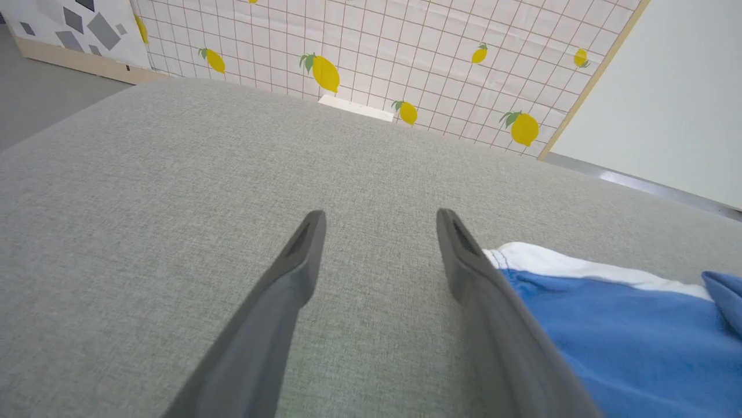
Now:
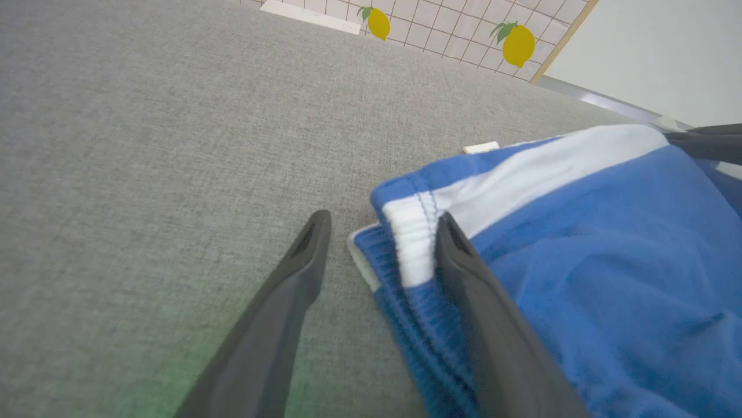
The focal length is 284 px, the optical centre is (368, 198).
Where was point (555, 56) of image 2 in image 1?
[557, 136]
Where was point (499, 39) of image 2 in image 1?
[508, 124]
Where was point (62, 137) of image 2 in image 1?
[260, 170]
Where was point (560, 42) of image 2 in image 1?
[560, 126]
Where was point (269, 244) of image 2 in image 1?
[364, 223]
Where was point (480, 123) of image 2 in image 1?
[478, 176]
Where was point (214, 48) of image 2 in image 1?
[323, 131]
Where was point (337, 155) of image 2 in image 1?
[394, 187]
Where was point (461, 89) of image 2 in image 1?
[467, 157]
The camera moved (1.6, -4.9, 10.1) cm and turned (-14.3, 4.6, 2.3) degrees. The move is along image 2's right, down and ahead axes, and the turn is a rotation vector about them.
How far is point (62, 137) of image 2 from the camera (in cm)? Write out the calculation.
Same point in image 1: (260, 170)
Lens distortion: too large to triangulate
Estimated depth ≈ 10.8 cm
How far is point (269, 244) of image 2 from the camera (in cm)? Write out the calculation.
Same point in image 1: (364, 223)
Lens distortion: small
Corrected for the turn = (364, 223) rotated by (14.3, -4.6, -2.3) degrees = (340, 152)
Disparity in y = 152 − 244 = -92 px
Pixels from centre = 152 − 198 = -46 px
Depth = (focal length × move down − pixels from centre × move ahead) ÷ disparity = (284 × (-4.9) − (-46) × 10.1) ÷ (-92) = (-1391.6 − (-464.6)) ÷ (-92) = -927 ÷ (-92) = 10.1 cm
